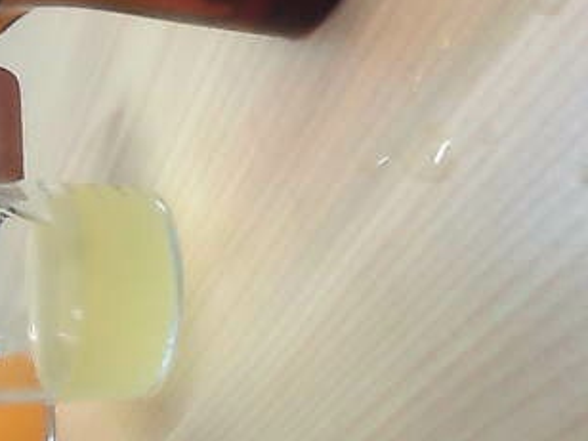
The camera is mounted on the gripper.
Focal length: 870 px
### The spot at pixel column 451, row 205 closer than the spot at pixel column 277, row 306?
yes

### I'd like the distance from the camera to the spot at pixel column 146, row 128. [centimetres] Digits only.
24.8

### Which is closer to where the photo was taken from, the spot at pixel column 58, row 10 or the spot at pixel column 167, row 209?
spot at pixel column 167, row 209

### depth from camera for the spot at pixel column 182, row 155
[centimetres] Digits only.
22.5

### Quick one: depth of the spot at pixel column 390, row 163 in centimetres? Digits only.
15.0

